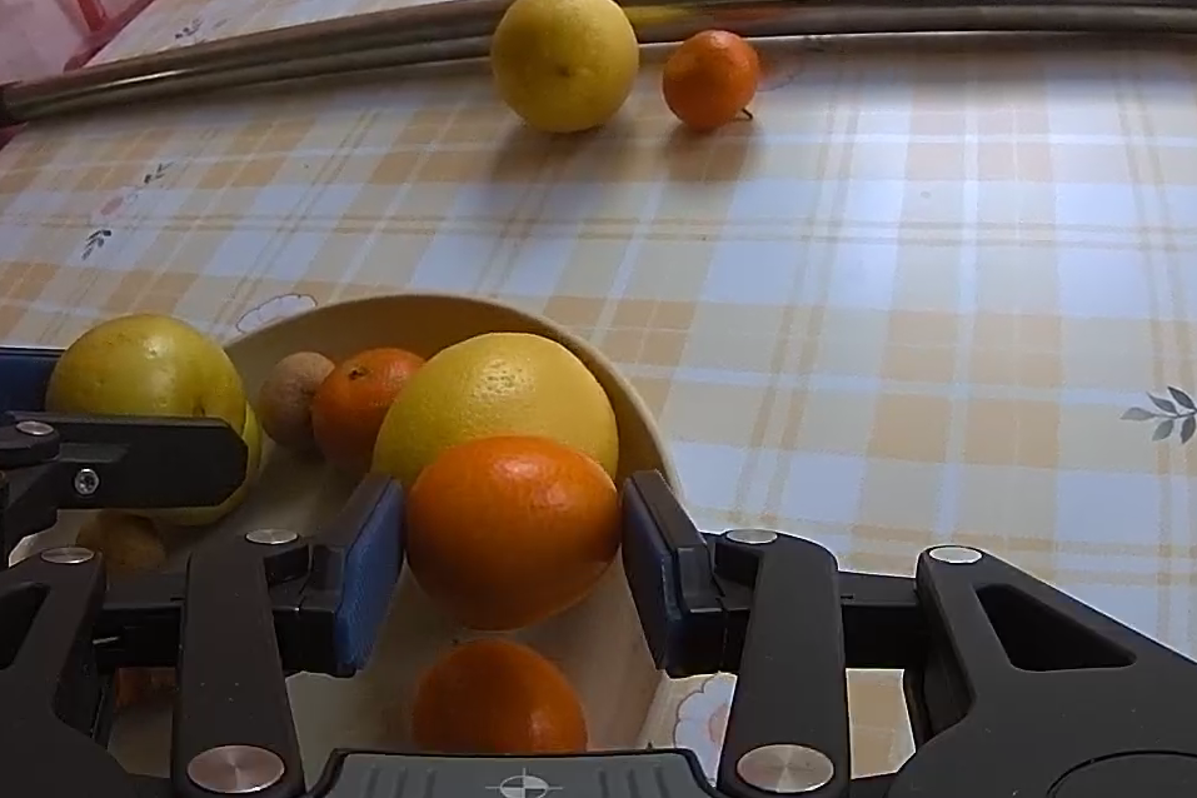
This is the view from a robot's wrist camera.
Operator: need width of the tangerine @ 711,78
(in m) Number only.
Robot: 0.036
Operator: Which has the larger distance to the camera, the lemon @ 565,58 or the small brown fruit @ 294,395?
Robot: lemon
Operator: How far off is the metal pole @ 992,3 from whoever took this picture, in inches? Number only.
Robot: 11.8
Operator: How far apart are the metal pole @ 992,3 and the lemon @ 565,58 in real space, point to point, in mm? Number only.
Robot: 160
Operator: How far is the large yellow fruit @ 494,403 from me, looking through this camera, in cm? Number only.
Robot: 19.9
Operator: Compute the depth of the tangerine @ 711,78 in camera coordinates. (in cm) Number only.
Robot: 31.2
